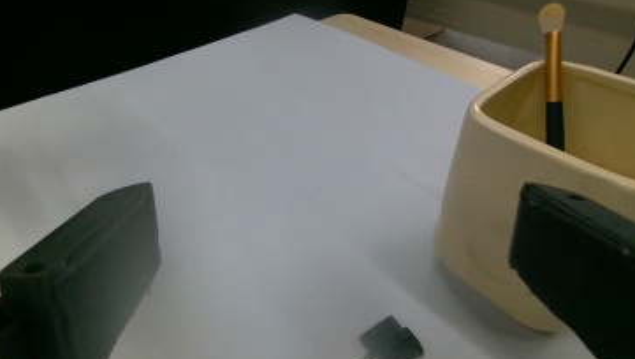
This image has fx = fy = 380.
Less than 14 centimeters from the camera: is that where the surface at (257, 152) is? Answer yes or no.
No.
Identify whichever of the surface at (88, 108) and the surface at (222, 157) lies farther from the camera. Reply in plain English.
The surface at (88, 108).
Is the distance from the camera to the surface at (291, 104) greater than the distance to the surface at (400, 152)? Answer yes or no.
Yes.
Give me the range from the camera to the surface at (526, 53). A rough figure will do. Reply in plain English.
136 centimeters.
